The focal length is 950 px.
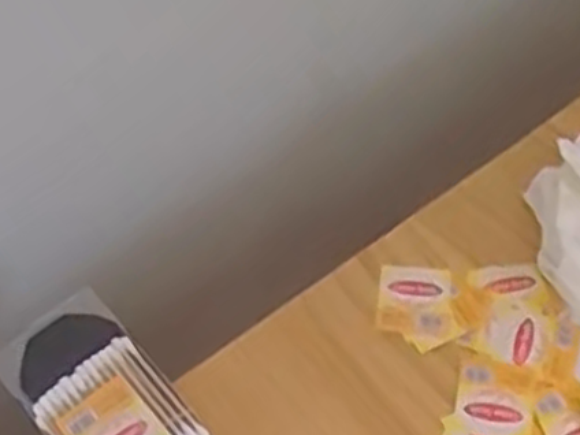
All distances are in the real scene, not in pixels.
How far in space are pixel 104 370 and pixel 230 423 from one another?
6.9 centimetres

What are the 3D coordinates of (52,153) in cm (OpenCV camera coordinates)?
(-13.8, -3.7, 55.8)

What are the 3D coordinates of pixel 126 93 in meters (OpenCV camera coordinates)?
(-0.097, -0.073, 0.569)

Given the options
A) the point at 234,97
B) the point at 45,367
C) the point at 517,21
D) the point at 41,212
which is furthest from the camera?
the point at 517,21

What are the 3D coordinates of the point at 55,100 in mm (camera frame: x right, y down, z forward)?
(-129, -64, 529)

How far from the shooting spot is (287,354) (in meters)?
0.491

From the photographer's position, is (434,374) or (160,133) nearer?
(434,374)

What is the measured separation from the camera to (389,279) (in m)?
0.523

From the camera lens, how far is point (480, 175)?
0.565 m

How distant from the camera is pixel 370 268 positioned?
0.529 meters

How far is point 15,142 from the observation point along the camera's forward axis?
1.741 ft

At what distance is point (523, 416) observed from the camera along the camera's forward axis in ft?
1.544

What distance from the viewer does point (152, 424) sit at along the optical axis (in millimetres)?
461

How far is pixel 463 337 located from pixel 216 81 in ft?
0.793

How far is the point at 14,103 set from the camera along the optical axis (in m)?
0.504

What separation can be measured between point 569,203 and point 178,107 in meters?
0.249

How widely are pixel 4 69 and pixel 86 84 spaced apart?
0.067 m

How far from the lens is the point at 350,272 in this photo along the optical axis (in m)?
0.524

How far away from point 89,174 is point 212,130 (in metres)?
0.097

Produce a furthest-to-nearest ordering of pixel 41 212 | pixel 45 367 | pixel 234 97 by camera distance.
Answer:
1. pixel 234 97
2. pixel 41 212
3. pixel 45 367

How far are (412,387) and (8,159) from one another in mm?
256

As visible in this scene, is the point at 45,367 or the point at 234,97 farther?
the point at 234,97

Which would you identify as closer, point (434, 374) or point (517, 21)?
point (434, 374)
